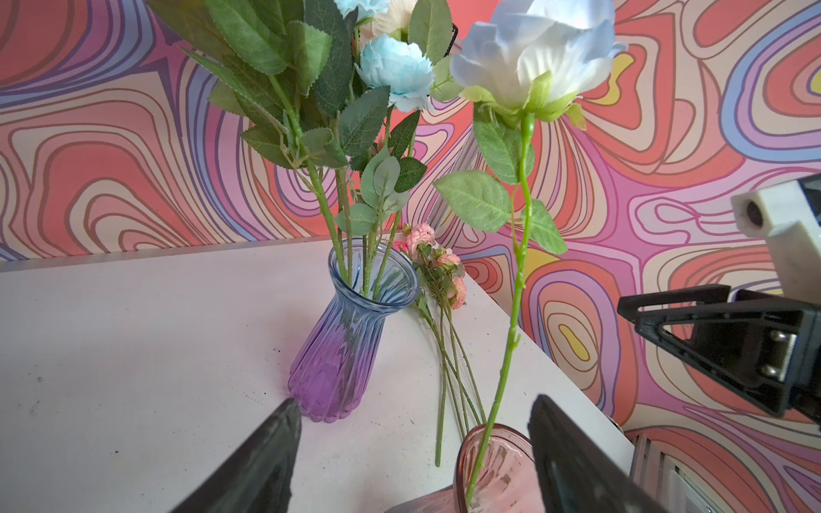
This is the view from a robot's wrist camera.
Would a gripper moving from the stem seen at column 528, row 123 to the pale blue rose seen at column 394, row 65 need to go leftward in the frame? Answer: Yes.
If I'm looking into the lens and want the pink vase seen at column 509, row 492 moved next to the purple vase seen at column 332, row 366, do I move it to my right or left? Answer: Right.
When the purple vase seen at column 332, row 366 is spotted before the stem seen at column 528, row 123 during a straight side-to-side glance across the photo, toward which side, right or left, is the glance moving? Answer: Right.
